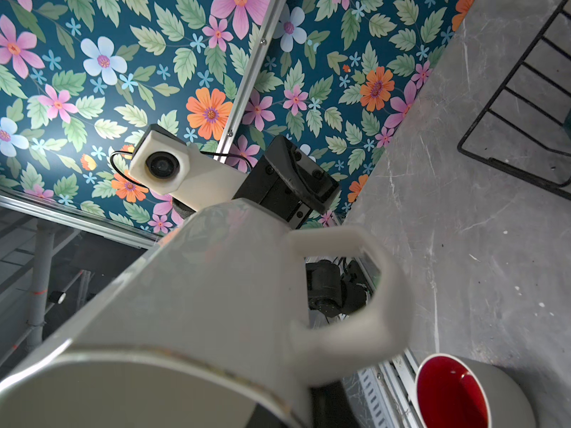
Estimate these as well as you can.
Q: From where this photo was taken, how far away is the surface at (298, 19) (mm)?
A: 550 mm from the camera.
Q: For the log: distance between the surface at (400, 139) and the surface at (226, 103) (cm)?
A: Approximately 44.9 cm.
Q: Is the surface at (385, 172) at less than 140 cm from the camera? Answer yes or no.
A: yes
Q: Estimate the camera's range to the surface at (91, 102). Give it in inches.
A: Close to 23.5 in.
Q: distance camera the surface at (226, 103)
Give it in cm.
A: The surface at (226, 103) sits about 61.8 cm away.
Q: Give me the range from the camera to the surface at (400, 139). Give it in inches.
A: Depth: 22.8 in.
